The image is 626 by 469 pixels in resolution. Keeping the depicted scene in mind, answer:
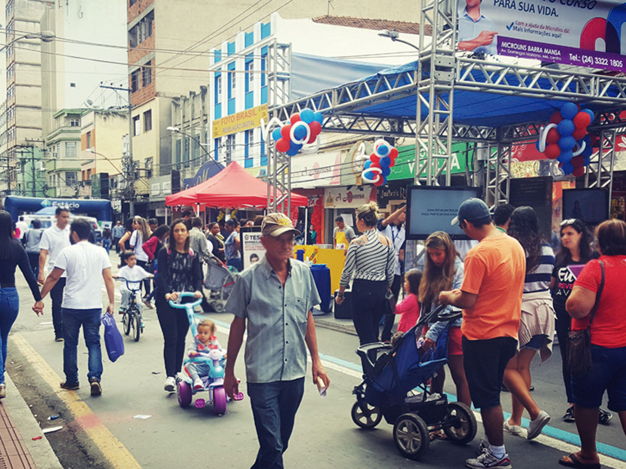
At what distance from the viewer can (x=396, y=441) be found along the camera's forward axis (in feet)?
15.9

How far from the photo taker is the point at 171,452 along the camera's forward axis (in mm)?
4854

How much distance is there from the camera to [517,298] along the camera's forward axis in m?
4.47

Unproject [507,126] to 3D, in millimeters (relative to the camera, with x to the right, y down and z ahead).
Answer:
(4503, -2509, 14505)

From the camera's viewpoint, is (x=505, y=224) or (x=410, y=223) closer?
(x=505, y=224)

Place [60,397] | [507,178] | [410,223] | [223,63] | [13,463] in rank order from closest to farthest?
[13,463]
[60,397]
[410,223]
[507,178]
[223,63]

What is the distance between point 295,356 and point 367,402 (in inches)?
59.0

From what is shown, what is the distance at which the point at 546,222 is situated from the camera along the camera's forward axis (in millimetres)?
16430

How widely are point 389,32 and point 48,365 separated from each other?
1545 centimetres

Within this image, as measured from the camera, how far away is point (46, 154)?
77.6 m

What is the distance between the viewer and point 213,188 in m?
15.4

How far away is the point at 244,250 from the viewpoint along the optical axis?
12.0 metres

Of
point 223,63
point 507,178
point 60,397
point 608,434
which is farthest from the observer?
point 223,63

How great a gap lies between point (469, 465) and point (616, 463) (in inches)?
44.8

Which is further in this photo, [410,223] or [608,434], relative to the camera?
[410,223]

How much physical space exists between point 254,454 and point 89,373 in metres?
2.50

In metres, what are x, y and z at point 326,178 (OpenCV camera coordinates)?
(0.58, -2.33, 25.86)

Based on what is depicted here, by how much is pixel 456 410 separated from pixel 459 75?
19.7ft

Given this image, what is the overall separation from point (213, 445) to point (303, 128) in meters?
7.84

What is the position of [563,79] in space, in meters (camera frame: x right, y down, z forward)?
(4.49, -2.79, 11.29)

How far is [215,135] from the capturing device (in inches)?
1489

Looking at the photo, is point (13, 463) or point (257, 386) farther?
point (13, 463)

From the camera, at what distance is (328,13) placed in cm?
4086
